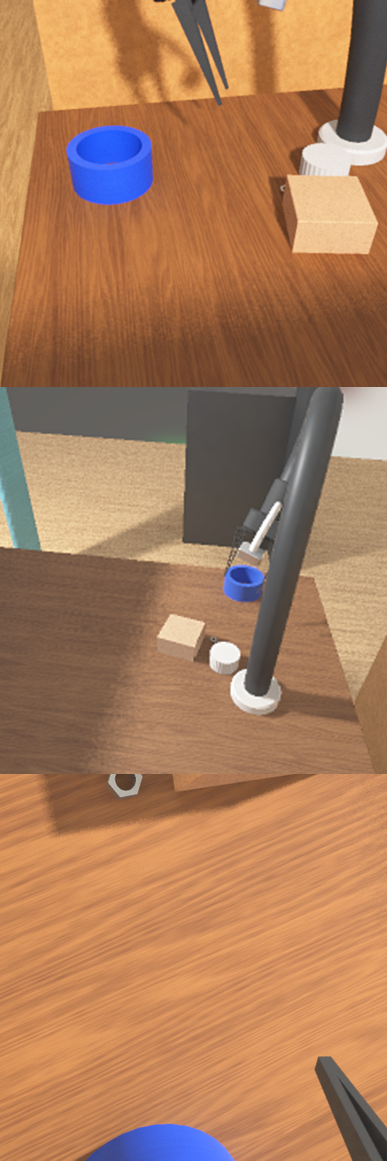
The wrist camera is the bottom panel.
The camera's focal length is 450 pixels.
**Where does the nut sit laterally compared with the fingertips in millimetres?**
left by 1 mm

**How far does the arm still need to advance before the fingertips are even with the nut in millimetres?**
about 131 mm

